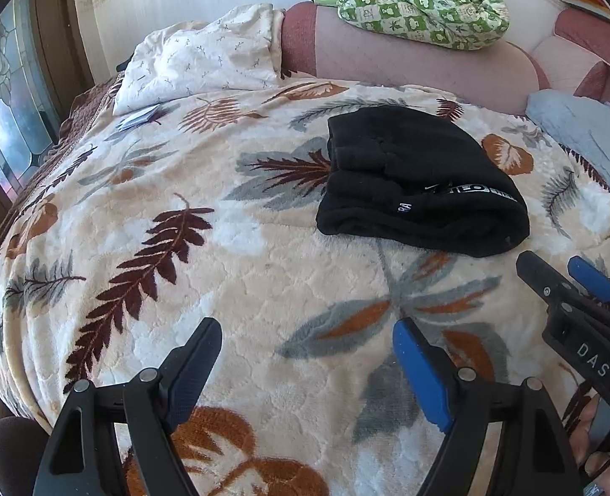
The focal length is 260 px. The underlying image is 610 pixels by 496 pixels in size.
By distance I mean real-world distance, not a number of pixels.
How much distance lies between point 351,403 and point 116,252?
215mm

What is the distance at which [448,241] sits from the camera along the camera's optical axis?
179 mm

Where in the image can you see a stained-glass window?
(10, 127)

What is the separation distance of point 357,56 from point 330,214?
0.50 meters

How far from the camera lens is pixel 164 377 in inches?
2.71

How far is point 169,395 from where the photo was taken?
6.3 cm

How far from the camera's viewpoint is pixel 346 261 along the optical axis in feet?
0.60

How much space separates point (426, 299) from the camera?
16.3 cm

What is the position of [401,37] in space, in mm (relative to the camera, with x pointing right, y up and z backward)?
(213, 468, -405)

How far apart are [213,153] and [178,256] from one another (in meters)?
0.15

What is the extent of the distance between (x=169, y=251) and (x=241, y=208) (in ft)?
0.24

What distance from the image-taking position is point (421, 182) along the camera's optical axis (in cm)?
16.5

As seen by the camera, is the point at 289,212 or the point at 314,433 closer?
the point at 314,433

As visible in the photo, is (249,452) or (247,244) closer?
(249,452)

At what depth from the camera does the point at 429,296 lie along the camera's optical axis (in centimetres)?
16.4

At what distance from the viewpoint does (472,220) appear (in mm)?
168

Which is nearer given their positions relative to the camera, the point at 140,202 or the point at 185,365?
the point at 185,365

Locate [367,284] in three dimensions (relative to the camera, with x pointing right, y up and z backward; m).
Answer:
(0.042, -0.025, -0.172)
